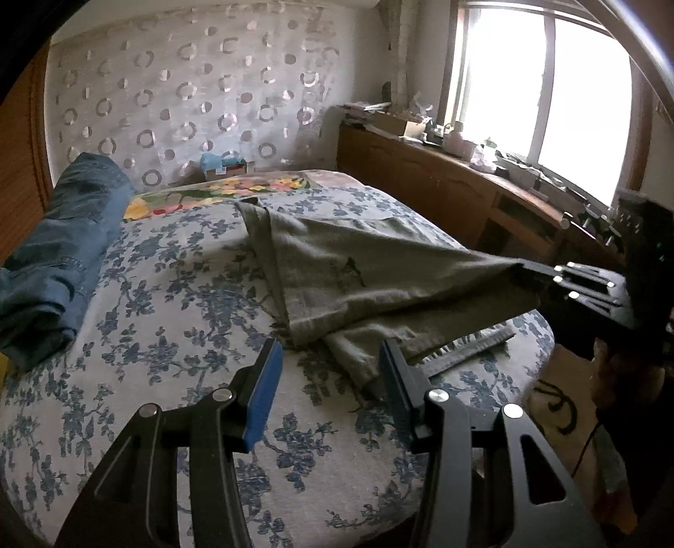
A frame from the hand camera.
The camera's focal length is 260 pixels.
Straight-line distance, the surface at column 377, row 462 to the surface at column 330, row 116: 229.4cm.
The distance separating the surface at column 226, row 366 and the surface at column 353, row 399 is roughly 10.1cm.
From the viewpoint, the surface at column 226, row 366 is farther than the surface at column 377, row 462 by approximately 4.3cm.
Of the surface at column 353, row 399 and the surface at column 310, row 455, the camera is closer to the surface at column 310, row 455.
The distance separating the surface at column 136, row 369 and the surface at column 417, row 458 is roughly 23.1cm.
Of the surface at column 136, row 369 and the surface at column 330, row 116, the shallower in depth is the surface at column 136, row 369.
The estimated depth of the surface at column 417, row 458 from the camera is 14.6cm.
